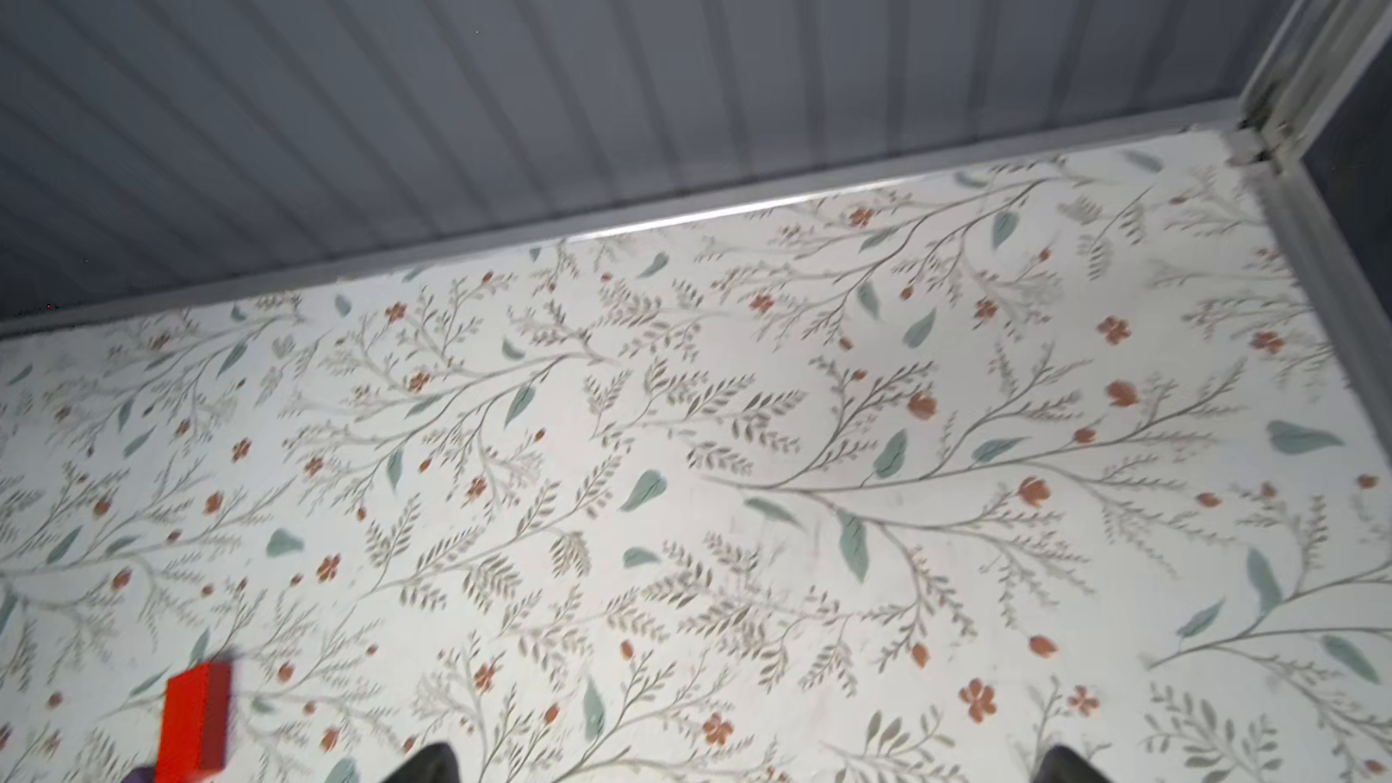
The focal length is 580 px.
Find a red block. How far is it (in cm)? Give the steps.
Location: (200, 692)
Opposite edges: (162, 726), (225, 730)
Span in pixels = √((225 − 162)² + (730 − 726)²) = 63 px
True span ≈ 3.6 cm
Depth = focal length × true span / span in pixels = 580 × 3.6 / 63 = 33.1 cm
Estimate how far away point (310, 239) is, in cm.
53.7
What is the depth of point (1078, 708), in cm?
27.1
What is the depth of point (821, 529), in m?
0.327
